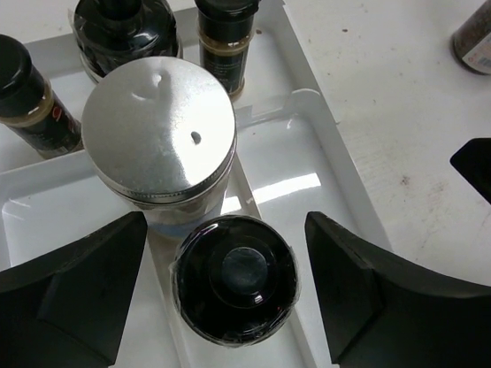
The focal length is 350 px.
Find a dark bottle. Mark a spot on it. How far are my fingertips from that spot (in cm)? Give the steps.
Where the fingertips would meet: pixel (224, 220), depth ≈ 14.9 cm
Dark bottle: pixel (124, 22), depth ≈ 18.2 cm
Forward = object depth − fingertip depth = 18.2 − 14.9 = 3.3 cm
Right of the fingertips ≈ -5.4 cm
Down from the fingertips ≈ -10.1 cm
Total distance = √(forward² + right² + down²) = √(3.3² + (-5.4)² + (-10.1)²) = 11.9 cm
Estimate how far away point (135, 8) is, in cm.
18.0
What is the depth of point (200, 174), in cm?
12.4
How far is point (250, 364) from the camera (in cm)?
24.4
